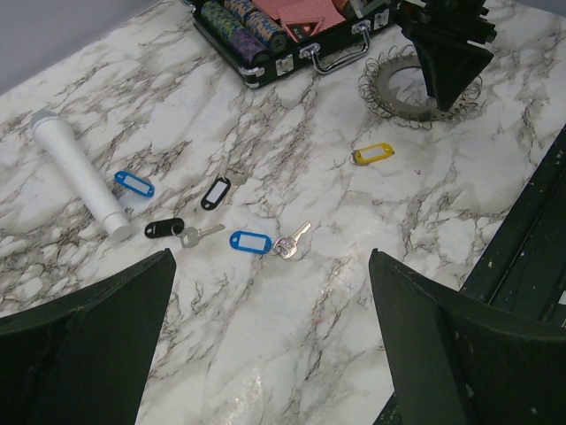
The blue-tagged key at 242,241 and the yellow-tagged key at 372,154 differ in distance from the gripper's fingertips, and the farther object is the yellow-tagged key.
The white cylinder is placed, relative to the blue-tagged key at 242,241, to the left in this shot.
